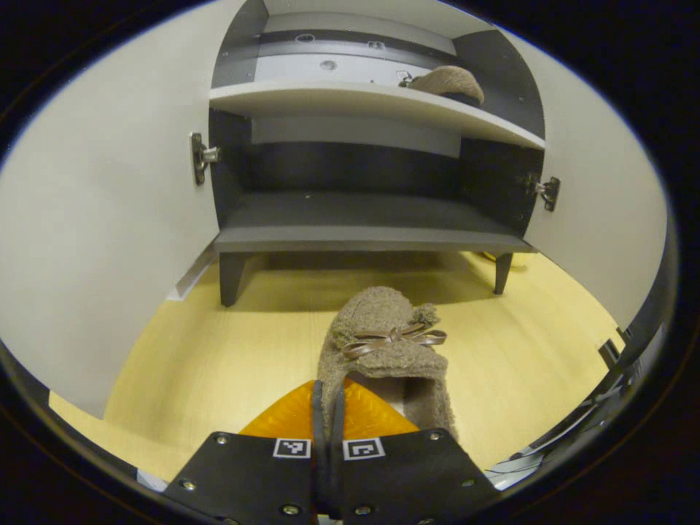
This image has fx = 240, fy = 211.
[request] How far from the camera would you say pixel [319, 184] is, in mm?
[reply] 407 mm, roughly.
[request] how much behind pixel [168, 406] is pixel [384, 153]
In mm, please.
[reply] About 262 mm.
[request] How far does pixel [302, 375] lie from the point of view of this shot, in mm?
[reply] Approximately 213 mm.
[request] Identify the one closer to the camera: pixel [314, 124] or pixel [264, 421].
[reply] Pixel [264, 421] is nearer.
[request] How far is pixel [479, 329] from where the picture was taken, in mm?
[reply] Close to 283 mm.
[request] Distance between pixel [479, 329] and pixel [314, 124] please
In mm, please.
[reply] 454 mm or so.
[request] What distance is there between pixel [168, 406] and pixel [264, 421], in mm?
[reply] Looks like 180 mm.
